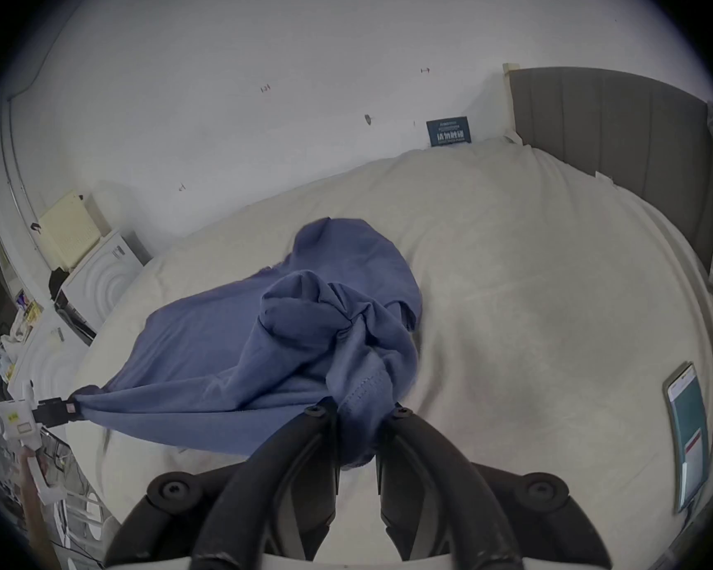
Which sits closer to the camera, the point at [441, 202] or the point at [398, 100], in this frame? The point at [441, 202] is nearer the lens.
distance from the point at [373, 264] to the point at [435, 344]? I need it in inches. Roughly 6 inches.
Which is nearer to the camera, would you say: the point at [528, 376] or the point at [435, 344]? That's the point at [528, 376].
For this photo, is the point at [408, 288] or the point at [523, 342] closer to the camera? the point at [523, 342]
The point at [373, 264]: less than 6 inches from camera? Reply YES or NO. NO
The point at [441, 202] and the point at [408, 288]: distance? I need it in inches. About 10 inches apart.
how far the point at [398, 100] from the point at [528, 376]
I need it in inches. Around 38 inches.
